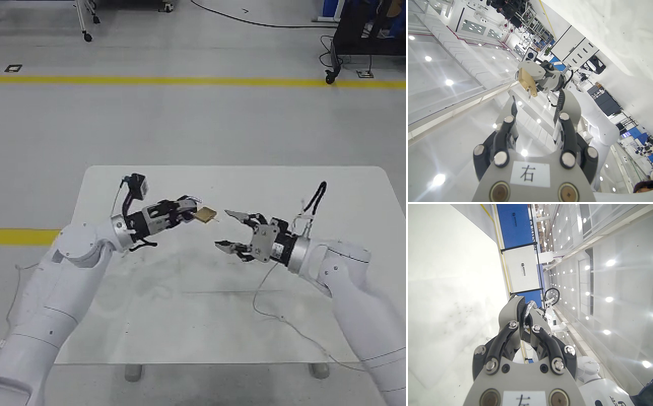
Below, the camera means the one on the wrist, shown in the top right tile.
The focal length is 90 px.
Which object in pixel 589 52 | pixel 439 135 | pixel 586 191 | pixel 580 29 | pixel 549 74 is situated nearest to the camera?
pixel 586 191

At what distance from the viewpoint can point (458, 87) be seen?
3.118m

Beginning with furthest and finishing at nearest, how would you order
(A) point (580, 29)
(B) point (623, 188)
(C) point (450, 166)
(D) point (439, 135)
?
(B) point (623, 188), (D) point (439, 135), (C) point (450, 166), (A) point (580, 29)

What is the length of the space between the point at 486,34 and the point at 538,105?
5.087 meters

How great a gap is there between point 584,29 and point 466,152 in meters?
3.224

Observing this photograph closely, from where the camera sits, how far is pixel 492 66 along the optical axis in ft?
14.550

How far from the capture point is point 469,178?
202.9 cm

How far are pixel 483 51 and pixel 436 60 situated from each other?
2183 mm

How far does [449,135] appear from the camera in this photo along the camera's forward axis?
2.279 m

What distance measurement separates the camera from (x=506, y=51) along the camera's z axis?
5.924 metres

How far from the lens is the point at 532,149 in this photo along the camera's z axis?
3.434 meters

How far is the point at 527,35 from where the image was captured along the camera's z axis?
5075mm

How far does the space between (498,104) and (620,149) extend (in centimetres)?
667.1

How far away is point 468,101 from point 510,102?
3292 mm

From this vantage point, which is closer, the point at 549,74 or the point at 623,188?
the point at 549,74

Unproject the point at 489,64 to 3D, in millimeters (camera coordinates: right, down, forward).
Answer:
(-2044, -1664, 4489)

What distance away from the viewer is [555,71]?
0.237m

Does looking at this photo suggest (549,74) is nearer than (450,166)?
Yes

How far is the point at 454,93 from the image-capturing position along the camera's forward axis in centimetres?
295.6

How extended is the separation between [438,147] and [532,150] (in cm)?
276.9

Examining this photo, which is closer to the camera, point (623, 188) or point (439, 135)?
point (439, 135)

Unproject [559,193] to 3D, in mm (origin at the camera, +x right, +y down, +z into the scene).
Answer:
(14, 49, 44)

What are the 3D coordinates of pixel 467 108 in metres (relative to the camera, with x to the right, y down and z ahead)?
(-2.088, 0.366, 2.951)
